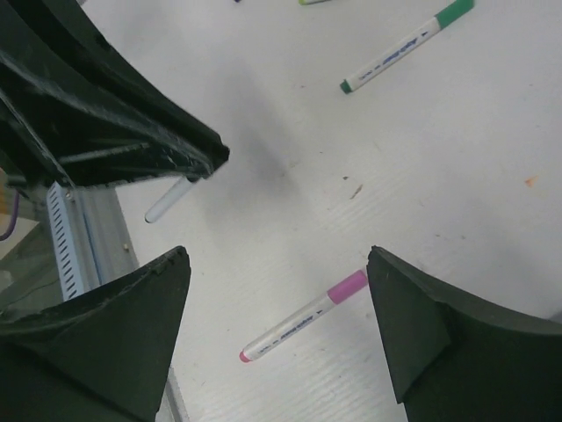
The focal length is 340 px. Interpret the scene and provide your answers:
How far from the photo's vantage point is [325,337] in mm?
263

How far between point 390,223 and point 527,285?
9.5 centimetres

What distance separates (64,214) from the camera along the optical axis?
461 mm

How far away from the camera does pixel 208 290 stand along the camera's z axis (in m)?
0.32

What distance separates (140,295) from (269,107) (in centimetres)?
28.4

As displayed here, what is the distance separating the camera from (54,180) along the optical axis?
18.8cm

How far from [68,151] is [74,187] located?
23mm

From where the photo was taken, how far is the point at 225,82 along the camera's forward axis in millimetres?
388

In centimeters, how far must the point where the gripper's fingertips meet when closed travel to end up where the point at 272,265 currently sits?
15.3

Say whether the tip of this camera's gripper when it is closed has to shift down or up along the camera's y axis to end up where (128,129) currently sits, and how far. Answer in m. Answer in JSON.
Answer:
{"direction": "up", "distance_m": 0.060}

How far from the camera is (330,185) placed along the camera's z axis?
0.29m

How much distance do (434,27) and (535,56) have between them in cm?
7.9

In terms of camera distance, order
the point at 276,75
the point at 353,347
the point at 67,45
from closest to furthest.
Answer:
the point at 67,45
the point at 353,347
the point at 276,75

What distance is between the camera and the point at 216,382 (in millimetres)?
293

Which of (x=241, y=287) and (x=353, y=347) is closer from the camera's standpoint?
(x=353, y=347)

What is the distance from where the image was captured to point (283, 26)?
1.214ft

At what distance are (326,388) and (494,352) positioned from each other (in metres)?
0.22

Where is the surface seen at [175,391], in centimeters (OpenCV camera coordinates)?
(-9.8, 16.2, 30.9)

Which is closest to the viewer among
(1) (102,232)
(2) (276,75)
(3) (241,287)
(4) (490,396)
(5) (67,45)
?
(4) (490,396)

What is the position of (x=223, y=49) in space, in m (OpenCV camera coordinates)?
(-0.070, -0.194, 0.404)

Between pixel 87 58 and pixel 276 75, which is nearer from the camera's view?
pixel 87 58

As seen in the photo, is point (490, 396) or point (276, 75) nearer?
point (490, 396)

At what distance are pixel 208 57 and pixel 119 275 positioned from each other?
27.7cm

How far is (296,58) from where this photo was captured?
35.0cm

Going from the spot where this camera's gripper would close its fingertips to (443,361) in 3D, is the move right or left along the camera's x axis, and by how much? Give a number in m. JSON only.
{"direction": "right", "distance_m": 0.040}

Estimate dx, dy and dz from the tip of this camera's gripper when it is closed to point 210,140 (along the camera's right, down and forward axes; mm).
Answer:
(-40, -60, 47)

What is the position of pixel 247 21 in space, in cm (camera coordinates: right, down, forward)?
(-4.1, -22.5, 39.8)
